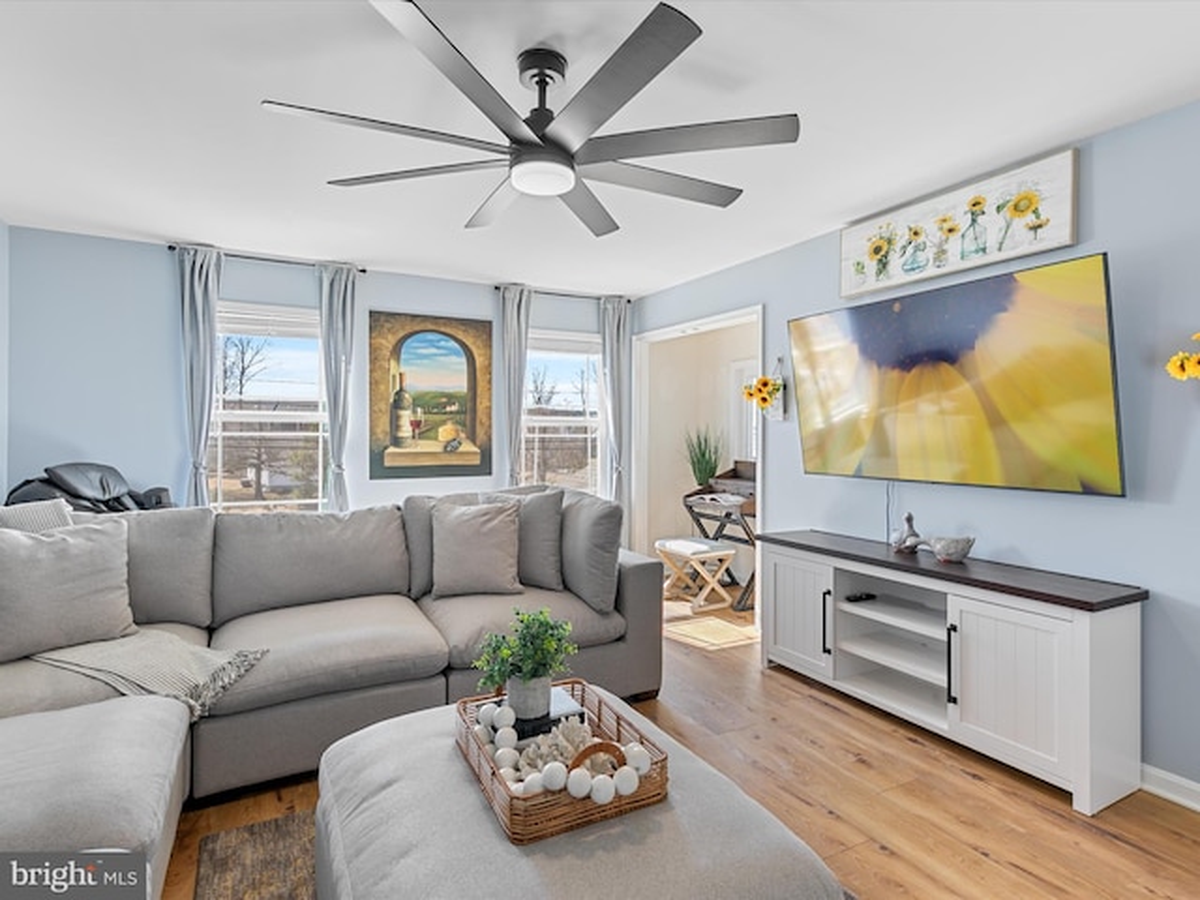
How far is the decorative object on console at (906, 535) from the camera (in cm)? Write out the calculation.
Edge pixels: (903, 516), (918, 550)
Actual size ≈ 17.8 cm
Size in pixels = √((918 − 903)² + (550 − 516)²) = 37 px
Focal length ≈ 650 px
Distance = focal length × actual size ÷ size in pixels = 650 × 17.8 ÷ 37 = 312.7 cm
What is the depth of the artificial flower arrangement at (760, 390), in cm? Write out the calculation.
Edge pixels: (742, 390), (782, 390)
Actual size ≈ 24.7 cm
Size in pixels = 782 − 742 = 40 px
Distance = focal length × actual size ÷ size in pixels = 650 × 24.7 ÷ 40 = 401.4 cm
